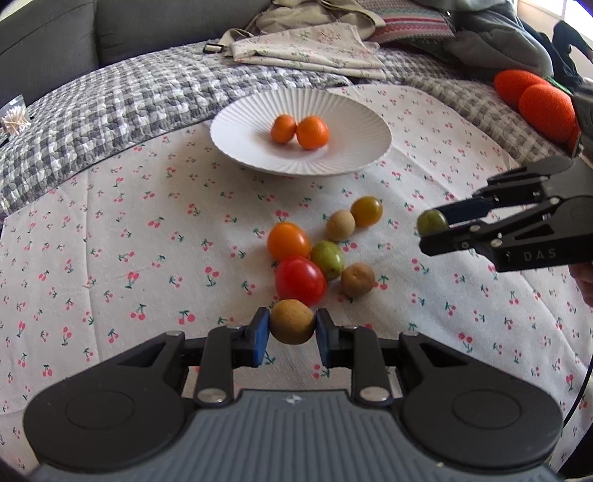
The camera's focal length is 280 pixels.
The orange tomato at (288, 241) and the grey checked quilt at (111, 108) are 36.4 cm apart.
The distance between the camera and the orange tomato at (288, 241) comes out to 21.6 cm.
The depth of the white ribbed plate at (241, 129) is 31.4 cm.
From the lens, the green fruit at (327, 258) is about 20.8 cm away.
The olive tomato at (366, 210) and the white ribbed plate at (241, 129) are 18.5 cm apart.
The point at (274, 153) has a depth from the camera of 30.8 cm.
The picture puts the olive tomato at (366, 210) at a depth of 24.7 cm.
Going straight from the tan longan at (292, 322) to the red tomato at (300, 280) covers 5.4 cm.
